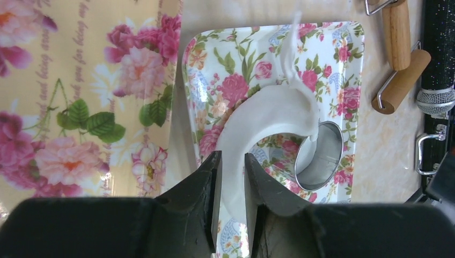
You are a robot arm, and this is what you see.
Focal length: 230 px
Prompt: Would a person carrying the brown wooden handle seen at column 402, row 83 over to the floral tray seen at column 231, row 62 have to move it toward the right or the left side of the photo?
Response: Left.

Prompt: To end up at the brown wooden handle, does the floral tray seen at column 231, row 62 have to move farther from the camera or closer to it?
Response: Farther.

